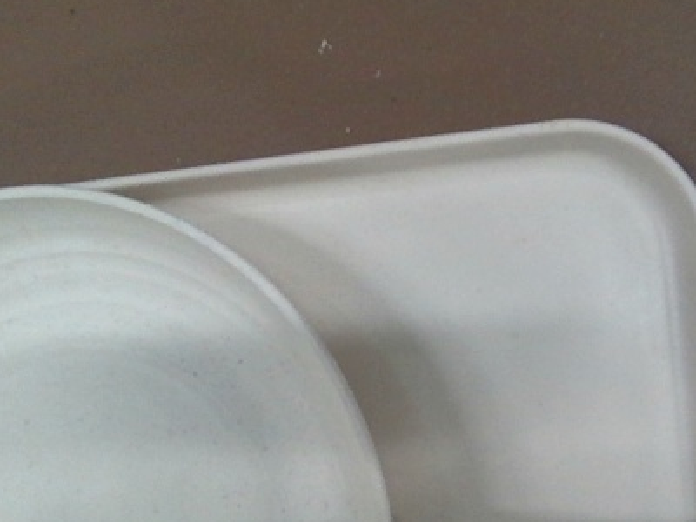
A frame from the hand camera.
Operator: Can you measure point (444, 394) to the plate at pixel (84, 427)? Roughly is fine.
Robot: 0.10 m.
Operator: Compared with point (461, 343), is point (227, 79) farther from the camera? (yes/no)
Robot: Yes.
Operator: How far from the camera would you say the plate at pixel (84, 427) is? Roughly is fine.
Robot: 0.20 m.
